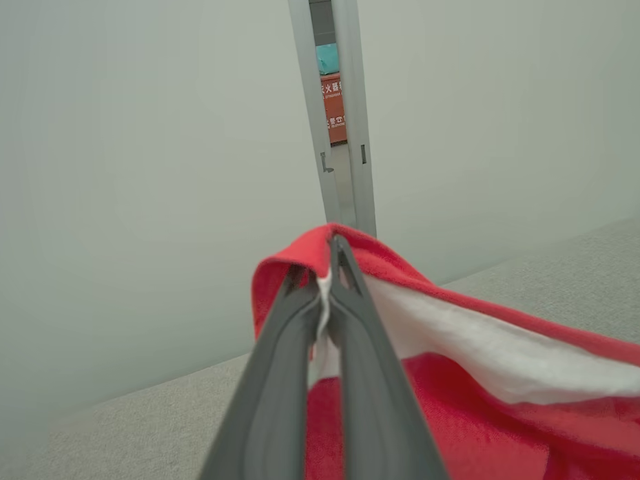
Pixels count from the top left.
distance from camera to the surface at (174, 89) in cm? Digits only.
46.7
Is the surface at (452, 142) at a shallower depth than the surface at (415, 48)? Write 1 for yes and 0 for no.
0
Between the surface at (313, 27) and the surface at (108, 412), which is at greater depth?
surface at (313, 27)
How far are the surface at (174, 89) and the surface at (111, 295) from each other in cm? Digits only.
35.2
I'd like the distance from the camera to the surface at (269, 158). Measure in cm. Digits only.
55.1
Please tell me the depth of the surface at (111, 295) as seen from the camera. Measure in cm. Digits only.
55.4
